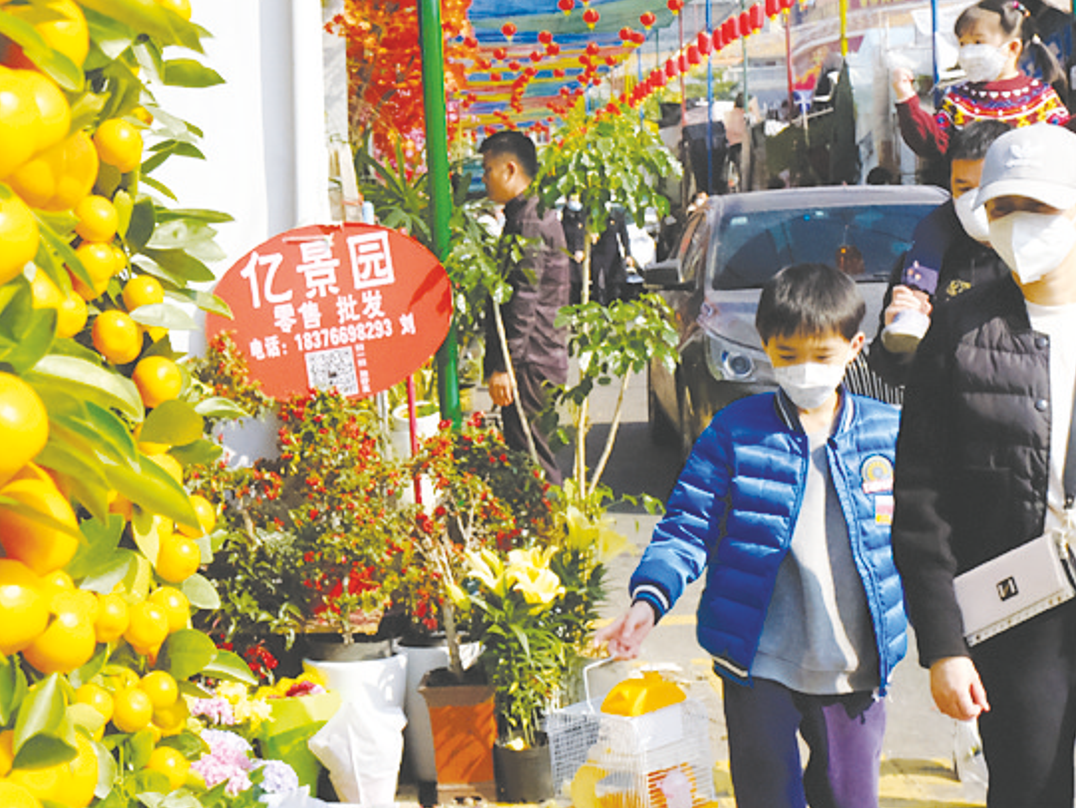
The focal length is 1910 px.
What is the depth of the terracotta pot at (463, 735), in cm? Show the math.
Edge pixels: (435, 683), (446, 800)
Real span ≈ 34.3 cm
Apparent span = sqrt((446 - 435)^2 + (800 - 683)^2) = 118 px
Depth = focal length * real span / apparent span = 1910 * 34.3 / 118 = 555.2 cm
